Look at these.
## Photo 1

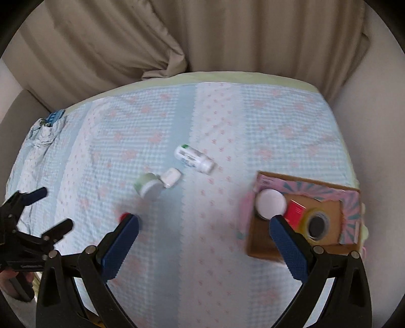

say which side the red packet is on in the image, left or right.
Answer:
Right.
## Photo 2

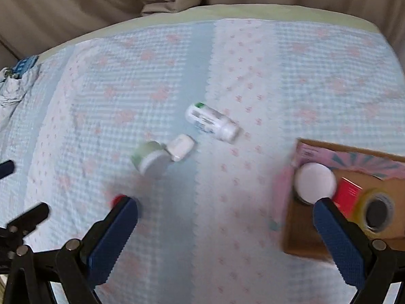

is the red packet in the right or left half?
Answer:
Right.
